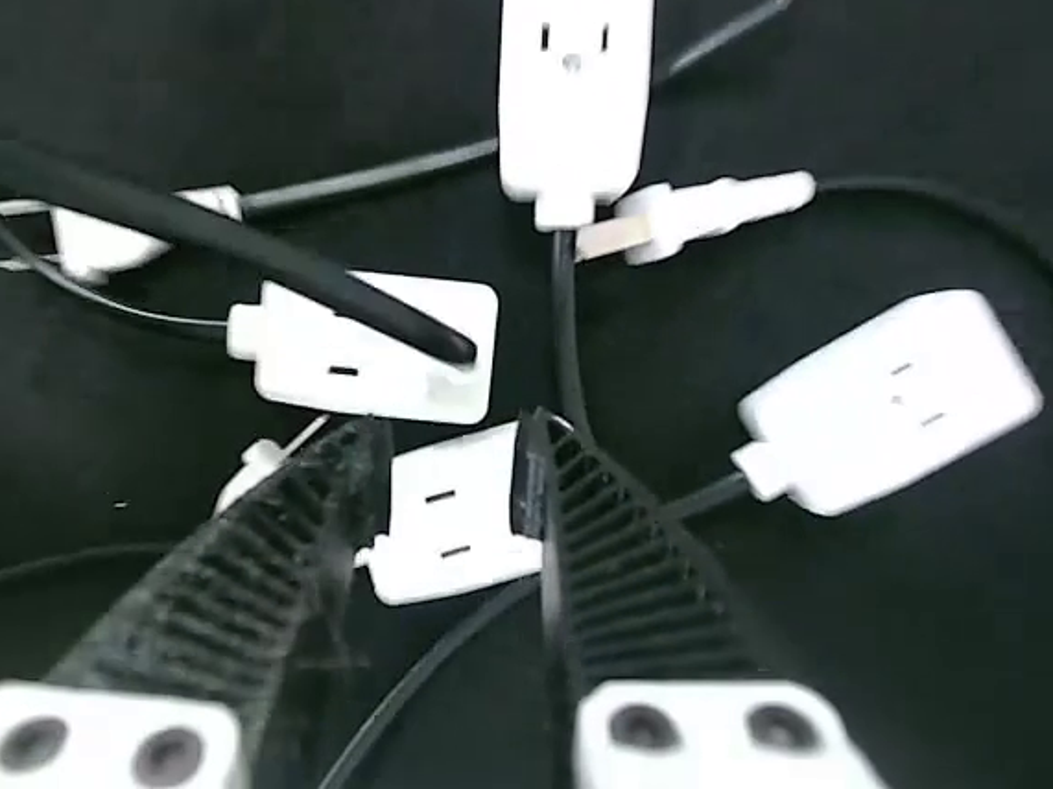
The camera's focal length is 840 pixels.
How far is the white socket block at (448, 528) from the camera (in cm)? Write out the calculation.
Actual size ≈ 3.1 cm
Endpoints: (426, 446), (465, 592)
Size in the image = √((465 - 426)² + (592 - 446)²) = 151 px
Depth = focal length × actual size / size in the image = 840 × 3.1 / 151 = 17.2 cm
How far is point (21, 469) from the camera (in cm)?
19.3
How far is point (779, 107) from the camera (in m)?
0.190
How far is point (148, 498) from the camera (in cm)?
19.2
